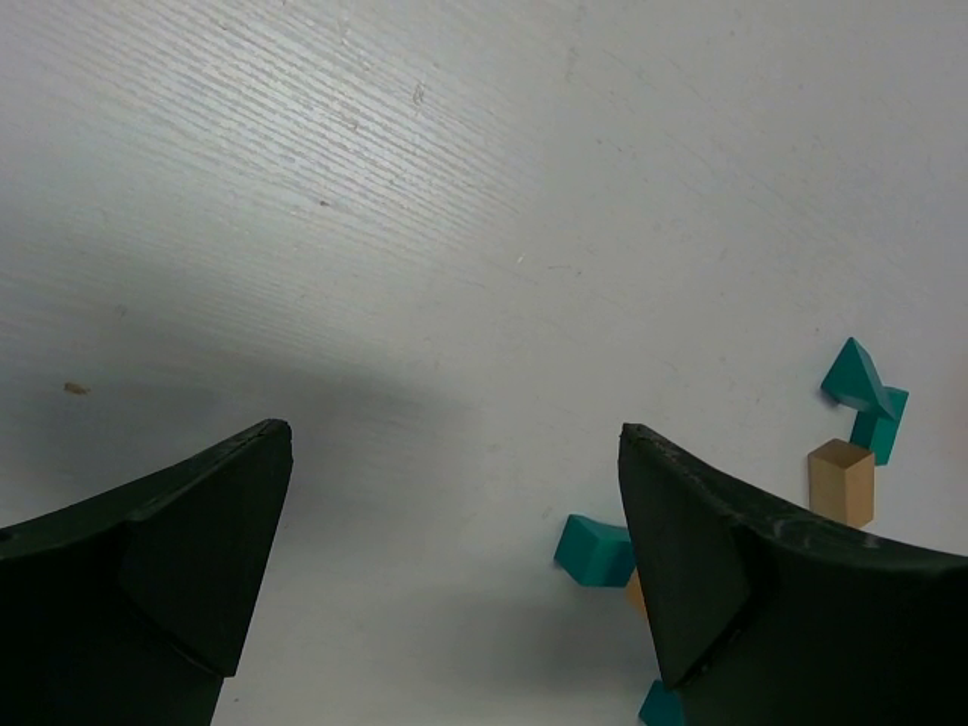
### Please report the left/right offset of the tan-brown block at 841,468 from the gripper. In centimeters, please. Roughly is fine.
right by 22 centimeters

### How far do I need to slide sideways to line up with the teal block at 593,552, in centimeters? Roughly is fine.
right by 6 centimeters

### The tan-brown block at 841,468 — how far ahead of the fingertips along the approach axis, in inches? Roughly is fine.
4 inches

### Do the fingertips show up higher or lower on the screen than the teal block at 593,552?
higher

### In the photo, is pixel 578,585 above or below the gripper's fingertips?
below

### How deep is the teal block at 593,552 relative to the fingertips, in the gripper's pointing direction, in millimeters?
26 millimeters

